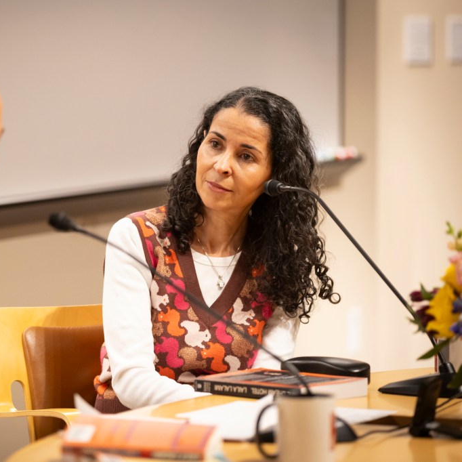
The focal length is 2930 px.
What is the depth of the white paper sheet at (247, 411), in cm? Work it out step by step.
Edge pixels: (177, 415), (395, 411)
Real size ~ 35.7 cm
Size in pixels = sqrt((395 - 177)**2 + (415 - 411)**2) = 218 px
Distance = focal length * real size / size in pixels = 2930 * 35.7 / 218 = 479.8 cm
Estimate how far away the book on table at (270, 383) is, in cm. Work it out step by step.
Edge pixels: (194, 383), (368, 383)
Real size ~ 29.9 cm
Size in pixels = 368 - 194 = 174 px
Distance = focal length * real size / size in pixels = 2930 * 29.9 / 174 = 503.5 cm
